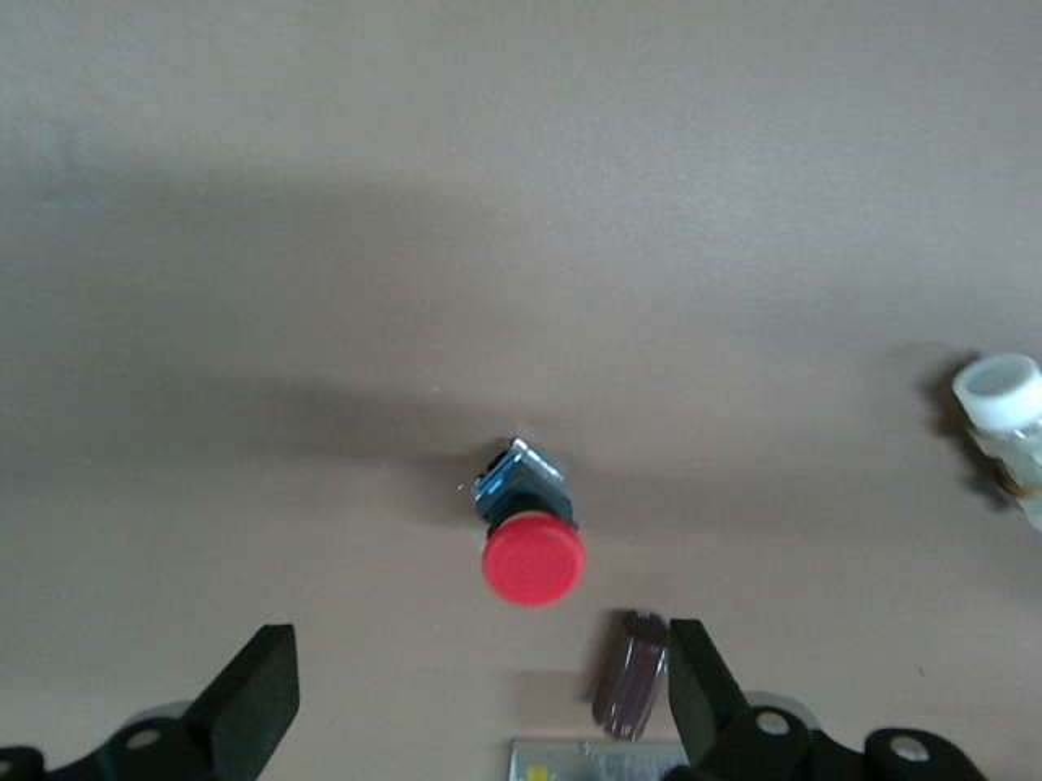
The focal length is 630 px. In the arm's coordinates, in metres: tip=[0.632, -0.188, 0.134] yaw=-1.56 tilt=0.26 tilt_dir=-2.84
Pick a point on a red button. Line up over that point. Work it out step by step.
Red button: at (533, 560)
Going straight down, the gripper lands at: (480, 436)
Gap right in the image ≈ 0.018 m
Gap up in the image ≈ -0.018 m
Image right, in the arm's axes = (cos(yaw), sin(yaw)) = (cos(-1.56), sin(-1.56)) = (0.011, -1.000)
Image up, in the arm's axes = (-sin(yaw), cos(yaw)) = (1.000, 0.011)
Move = gap right * image right + gap up * image up = 0.018 * (0.011, -1.000) + (-0.018) * (1.000, 0.011) = (-0.018, -0.018) m
Target = tip + move = (0.632, -0.188) + (-0.018, -0.018) = (0.614, -0.206) m
Distance to move = sqrt((-0.018)^2 + (-0.018)^2) = 0.025 m
Already lined up (within 0.02 m)? 0.025 >= 0.02, so no
